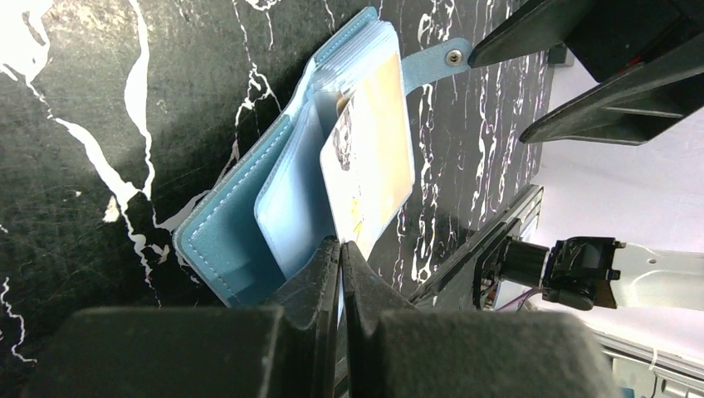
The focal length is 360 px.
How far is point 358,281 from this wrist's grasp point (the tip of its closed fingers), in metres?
0.055

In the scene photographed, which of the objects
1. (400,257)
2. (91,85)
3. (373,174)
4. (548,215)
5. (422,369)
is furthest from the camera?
(548,215)

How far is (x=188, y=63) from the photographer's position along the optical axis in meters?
0.119

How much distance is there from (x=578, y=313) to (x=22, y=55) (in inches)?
36.09

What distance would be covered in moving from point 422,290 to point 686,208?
60.1 cm

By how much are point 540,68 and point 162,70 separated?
0.597m

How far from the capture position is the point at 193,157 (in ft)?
0.416

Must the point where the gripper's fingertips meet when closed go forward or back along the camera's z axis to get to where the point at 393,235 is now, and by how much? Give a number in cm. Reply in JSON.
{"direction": "forward", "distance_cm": 11.0}

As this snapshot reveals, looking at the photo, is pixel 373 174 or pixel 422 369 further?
pixel 373 174

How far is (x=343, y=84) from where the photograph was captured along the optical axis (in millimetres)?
144

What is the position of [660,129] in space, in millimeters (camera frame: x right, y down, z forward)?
(173, -40, 194)

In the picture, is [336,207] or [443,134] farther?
[443,134]

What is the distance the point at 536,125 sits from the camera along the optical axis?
179 millimetres

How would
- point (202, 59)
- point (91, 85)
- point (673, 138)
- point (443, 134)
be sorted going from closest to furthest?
point (91, 85) → point (202, 59) → point (443, 134) → point (673, 138)

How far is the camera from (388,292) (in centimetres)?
8.8

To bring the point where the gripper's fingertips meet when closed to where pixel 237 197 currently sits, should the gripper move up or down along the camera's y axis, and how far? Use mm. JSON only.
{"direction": "up", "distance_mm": 19}

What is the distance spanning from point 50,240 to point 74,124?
33 millimetres

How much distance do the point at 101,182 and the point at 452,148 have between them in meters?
0.275

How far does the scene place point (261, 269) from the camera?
0.384ft

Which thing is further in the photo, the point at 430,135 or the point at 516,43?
the point at 430,135

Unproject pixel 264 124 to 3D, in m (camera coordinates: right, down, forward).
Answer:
(-0.034, -0.032, 0.149)

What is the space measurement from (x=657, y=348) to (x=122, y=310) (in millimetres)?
947

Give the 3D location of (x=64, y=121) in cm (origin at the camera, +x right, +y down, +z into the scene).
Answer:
(-7.6, -2.2, 9.5)

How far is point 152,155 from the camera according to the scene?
115 millimetres

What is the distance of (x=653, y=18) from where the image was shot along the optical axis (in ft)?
0.611

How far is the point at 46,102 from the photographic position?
9.1 centimetres

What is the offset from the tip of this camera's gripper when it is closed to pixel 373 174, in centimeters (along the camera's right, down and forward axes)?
(1.5, -3.0, 1.5)
